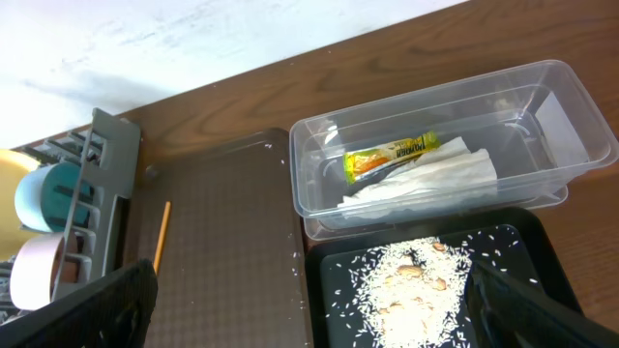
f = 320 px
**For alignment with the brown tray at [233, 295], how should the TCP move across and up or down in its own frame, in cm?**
left by 10.4, then down by 26.8

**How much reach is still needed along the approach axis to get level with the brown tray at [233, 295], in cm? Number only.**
25.5

